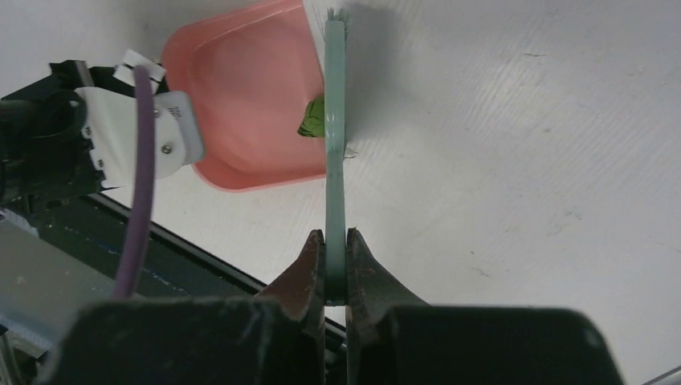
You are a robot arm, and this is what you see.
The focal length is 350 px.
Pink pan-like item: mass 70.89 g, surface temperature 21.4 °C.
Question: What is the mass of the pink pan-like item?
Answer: Its mass is 70.89 g.

Question: Report the depth value at the dustpan at pixel (x=240, y=104). (in inches)
Answer: 12.6

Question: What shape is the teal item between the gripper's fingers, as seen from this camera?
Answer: It looks like a long, narrow strip.

Question: Pick the nearer of the spot at (x=494, y=183) and the spot at (x=10, y=292).
Answer: spot at (x=494, y=183)

Question: Can you tell how far the spot at (x=532, y=246) is from the camera, in inches?
Answer: 12.1

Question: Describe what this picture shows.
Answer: A gripper with dark fingers holds an object over a pale surface, next to a shallow pink pan-like item with a small green piece in it, while some robot hardware is visible at the left.

